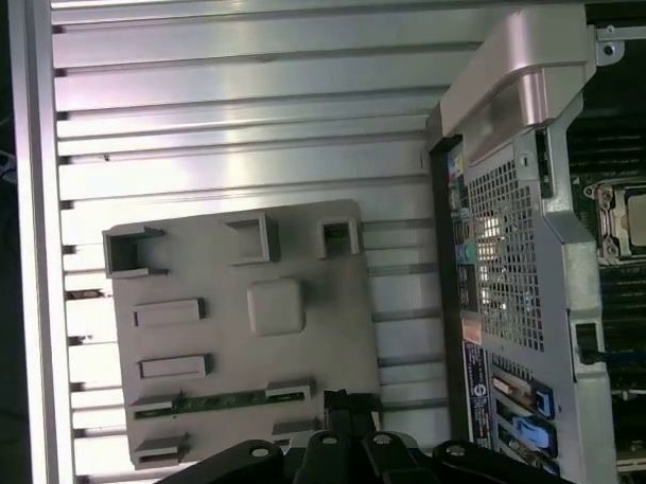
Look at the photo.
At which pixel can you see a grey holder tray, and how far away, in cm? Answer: x=324, y=309, 36.0 cm
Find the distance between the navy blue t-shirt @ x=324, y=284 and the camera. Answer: I can't answer that: there isn't a navy blue t-shirt in the photo.
